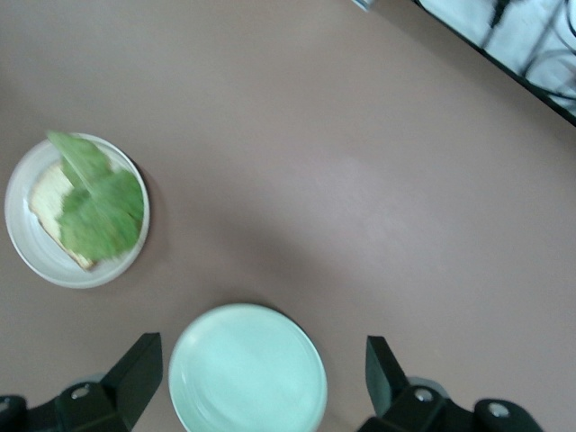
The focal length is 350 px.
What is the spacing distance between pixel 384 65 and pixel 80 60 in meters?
0.41

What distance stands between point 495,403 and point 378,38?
449 millimetres

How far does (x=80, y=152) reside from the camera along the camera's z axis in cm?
45.2

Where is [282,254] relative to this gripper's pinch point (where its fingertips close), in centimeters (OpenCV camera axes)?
(0.0, -1.2, 29.1)

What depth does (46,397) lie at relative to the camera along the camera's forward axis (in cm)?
48.4

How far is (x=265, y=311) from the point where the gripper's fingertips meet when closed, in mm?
275

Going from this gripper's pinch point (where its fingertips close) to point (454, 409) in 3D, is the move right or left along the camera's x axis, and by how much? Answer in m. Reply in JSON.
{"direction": "right", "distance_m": 0.060}

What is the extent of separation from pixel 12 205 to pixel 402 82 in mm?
541

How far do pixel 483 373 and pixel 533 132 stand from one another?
30.7 cm

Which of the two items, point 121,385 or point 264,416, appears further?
point 264,416

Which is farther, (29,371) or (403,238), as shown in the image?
(29,371)

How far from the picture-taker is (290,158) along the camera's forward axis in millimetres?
453

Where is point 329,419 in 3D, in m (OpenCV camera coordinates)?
(0.052, 0.263, 0.450)

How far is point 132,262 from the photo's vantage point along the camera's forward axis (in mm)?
472

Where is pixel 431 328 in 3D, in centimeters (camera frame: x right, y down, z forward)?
(17.9, 14.1, 43.8)

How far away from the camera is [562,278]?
1.393 feet

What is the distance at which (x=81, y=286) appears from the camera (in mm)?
453

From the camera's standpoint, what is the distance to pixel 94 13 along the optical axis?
47.6 centimetres

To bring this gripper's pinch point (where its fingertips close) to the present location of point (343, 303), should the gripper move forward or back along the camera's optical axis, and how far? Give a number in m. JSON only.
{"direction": "forward", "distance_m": 0.284}

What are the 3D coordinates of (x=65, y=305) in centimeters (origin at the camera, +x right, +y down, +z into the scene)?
(-31.4, 12.3, 48.2)

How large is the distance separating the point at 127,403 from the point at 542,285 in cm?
48.0

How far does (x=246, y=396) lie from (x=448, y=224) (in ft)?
1.12

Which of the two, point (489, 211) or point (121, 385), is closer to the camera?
point (121, 385)

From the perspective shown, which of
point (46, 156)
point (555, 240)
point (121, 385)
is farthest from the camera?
point (46, 156)

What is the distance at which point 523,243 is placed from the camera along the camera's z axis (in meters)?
0.43

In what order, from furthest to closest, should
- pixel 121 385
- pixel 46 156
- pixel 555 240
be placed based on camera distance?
pixel 46 156, pixel 555 240, pixel 121 385

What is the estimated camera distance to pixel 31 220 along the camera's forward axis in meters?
0.47
